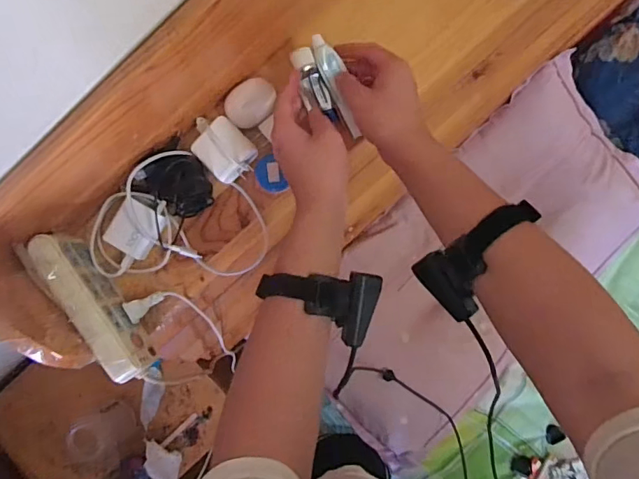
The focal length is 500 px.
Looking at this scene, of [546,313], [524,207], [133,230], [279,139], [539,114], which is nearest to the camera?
[546,313]

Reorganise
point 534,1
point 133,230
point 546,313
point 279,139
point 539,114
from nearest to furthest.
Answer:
1. point 546,313
2. point 279,139
3. point 133,230
4. point 534,1
5. point 539,114

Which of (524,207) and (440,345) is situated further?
(440,345)

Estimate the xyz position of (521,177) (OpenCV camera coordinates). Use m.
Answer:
(0.357, -0.110, 0.879)

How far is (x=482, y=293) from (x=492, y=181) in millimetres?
524

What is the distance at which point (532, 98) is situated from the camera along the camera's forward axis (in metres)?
0.85

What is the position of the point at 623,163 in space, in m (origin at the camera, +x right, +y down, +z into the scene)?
(0.561, -0.141, 0.915)

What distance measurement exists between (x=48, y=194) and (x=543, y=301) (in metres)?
0.45

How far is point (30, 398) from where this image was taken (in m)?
0.98

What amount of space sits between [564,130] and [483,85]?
274 millimetres

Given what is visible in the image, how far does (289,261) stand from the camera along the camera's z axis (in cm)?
44.6

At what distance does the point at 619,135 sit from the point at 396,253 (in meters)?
0.48

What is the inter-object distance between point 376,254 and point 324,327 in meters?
0.48

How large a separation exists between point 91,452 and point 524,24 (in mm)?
925

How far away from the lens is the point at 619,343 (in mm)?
356

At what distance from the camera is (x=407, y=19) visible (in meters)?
0.57

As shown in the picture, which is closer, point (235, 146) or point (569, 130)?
point (235, 146)

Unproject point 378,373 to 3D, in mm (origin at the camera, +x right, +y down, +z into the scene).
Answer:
(106, 242, 892)

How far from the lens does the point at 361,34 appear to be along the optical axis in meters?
0.58

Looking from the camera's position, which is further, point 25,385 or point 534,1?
point 25,385

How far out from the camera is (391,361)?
0.89 m

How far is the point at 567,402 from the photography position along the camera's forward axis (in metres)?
0.36

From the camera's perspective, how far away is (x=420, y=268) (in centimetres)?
47.4
